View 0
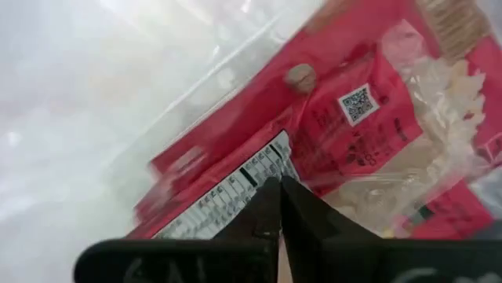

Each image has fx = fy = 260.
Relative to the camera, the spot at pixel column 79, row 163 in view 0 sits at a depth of 143 millimeters.
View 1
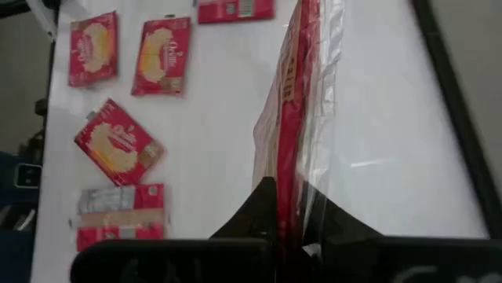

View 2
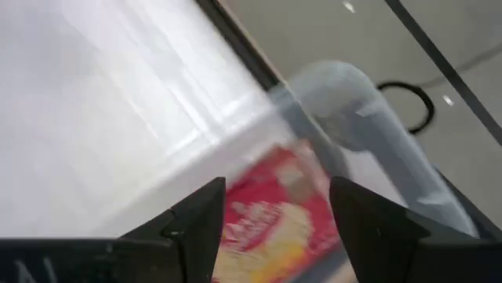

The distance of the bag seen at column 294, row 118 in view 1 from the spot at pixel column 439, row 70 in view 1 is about 422 millimeters.
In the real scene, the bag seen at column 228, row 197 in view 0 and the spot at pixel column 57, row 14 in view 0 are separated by 125 millimeters, point to point.
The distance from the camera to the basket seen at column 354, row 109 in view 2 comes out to 203 millimeters.
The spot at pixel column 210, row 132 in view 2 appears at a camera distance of 320 millimeters.
